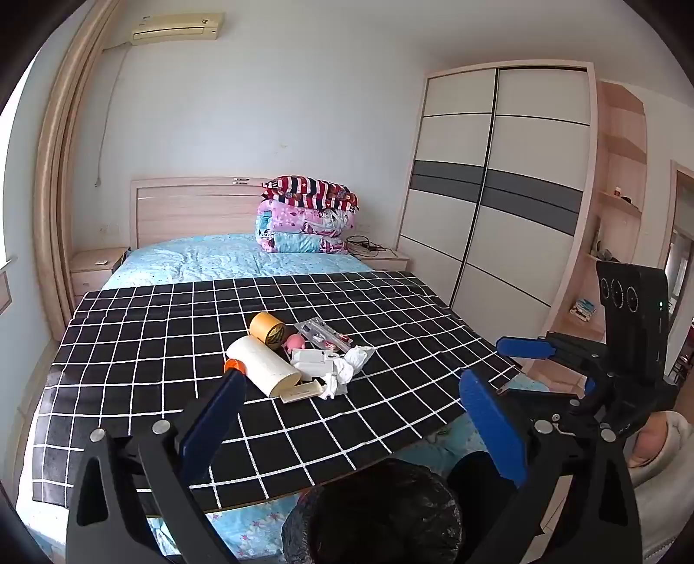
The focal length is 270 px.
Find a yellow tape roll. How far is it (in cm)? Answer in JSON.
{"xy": [266, 328], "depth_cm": 37.5}
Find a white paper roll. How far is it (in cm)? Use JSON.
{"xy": [273, 375], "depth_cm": 30.9}
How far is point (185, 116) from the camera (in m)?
1.306
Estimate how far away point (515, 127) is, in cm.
141.1
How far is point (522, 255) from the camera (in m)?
1.556
